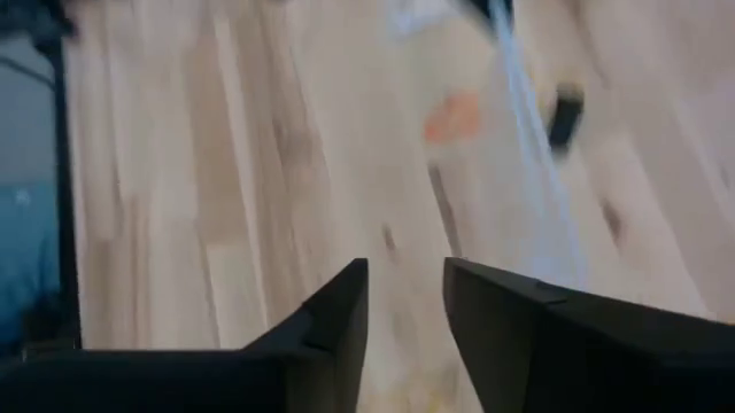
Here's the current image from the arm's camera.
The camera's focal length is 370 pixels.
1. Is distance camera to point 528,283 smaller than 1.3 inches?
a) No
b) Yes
a)
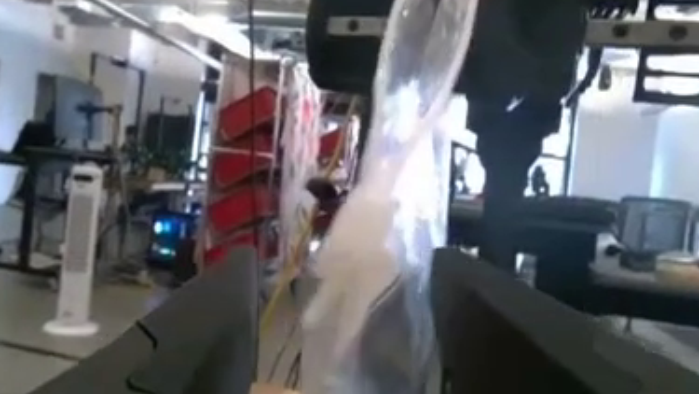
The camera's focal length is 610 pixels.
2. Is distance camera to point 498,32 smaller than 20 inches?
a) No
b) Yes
b)
